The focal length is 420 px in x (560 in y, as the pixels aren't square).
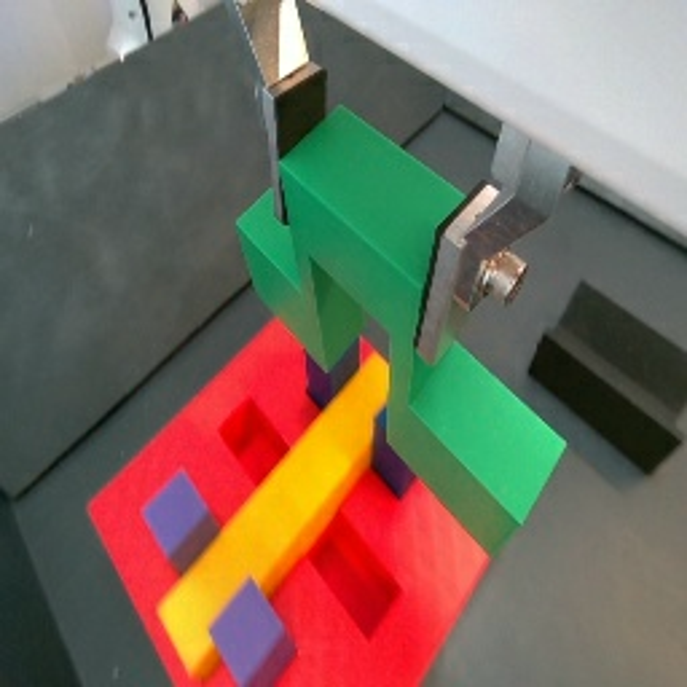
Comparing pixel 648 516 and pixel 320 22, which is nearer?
pixel 648 516

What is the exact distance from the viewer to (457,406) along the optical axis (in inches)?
6.72

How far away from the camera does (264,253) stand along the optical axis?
21.0cm

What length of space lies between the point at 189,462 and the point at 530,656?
10.86 inches

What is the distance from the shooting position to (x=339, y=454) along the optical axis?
0.965 ft

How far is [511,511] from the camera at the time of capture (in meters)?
0.153

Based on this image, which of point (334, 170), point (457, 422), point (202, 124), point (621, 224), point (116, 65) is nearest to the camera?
point (334, 170)

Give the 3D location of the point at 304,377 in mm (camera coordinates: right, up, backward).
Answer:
(-26, -19, -356)

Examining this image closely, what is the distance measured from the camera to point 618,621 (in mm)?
312

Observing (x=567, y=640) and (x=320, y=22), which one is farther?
(x=320, y=22)

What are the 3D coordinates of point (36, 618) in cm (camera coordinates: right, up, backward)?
(-22.5, -15.3, -31.3)

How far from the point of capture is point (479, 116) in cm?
59.6

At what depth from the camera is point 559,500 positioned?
35.4cm

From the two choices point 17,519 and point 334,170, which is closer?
point 334,170

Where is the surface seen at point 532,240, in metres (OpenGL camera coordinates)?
(0.234, 0.095, -0.496)

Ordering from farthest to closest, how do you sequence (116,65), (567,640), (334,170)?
(116,65) → (567,640) → (334,170)

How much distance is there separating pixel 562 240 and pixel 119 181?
48.7cm

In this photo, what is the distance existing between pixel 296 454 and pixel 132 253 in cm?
24.3

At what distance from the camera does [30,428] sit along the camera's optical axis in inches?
14.67

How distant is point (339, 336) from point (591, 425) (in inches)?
11.27

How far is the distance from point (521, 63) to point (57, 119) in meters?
0.438

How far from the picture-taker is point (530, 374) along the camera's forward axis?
412mm

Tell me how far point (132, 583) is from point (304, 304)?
0.660ft
